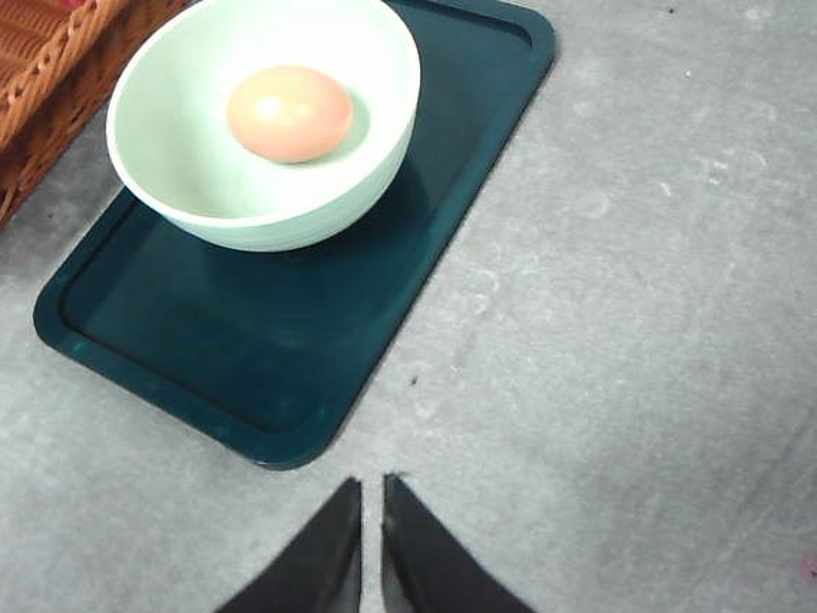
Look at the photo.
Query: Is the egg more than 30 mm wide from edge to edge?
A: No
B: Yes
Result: B
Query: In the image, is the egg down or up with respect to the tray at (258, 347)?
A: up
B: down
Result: A
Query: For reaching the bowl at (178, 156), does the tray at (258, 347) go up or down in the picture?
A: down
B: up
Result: B
